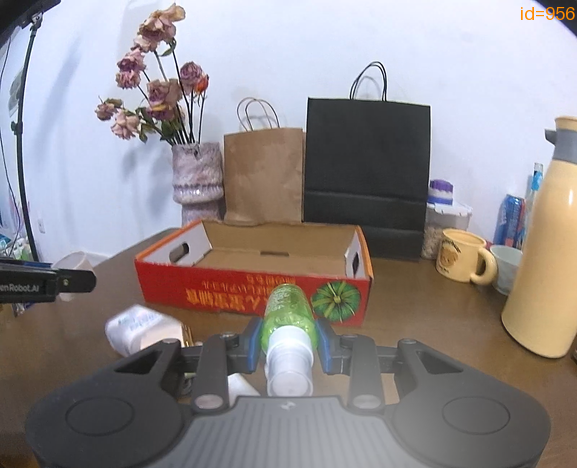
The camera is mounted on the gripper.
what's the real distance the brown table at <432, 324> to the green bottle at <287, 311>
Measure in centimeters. It's about 27.8 cm.
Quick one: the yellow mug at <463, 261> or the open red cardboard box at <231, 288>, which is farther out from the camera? The yellow mug is deeper.
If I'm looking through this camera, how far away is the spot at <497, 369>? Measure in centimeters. The depth is 22.5 cm.
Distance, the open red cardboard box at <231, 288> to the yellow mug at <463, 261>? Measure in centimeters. It comes to 40.4 cm.
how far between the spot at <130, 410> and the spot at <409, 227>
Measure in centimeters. Straight line: 54.8 cm.
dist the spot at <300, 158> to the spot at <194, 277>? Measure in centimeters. It's about 38.2 cm.
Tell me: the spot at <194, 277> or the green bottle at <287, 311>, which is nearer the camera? Closer: the green bottle at <287, 311>
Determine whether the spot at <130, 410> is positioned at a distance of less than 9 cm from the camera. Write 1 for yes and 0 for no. 1
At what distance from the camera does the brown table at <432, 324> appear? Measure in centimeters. The depth is 32.2 cm.
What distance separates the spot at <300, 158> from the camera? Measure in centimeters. 57.7 cm, roughly.
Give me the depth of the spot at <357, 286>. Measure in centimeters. Somewhere near 30.1 cm.
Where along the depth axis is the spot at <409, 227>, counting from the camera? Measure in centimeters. Maybe 50.6 cm.
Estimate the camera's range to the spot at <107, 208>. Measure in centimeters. Looks like 86.1 cm.
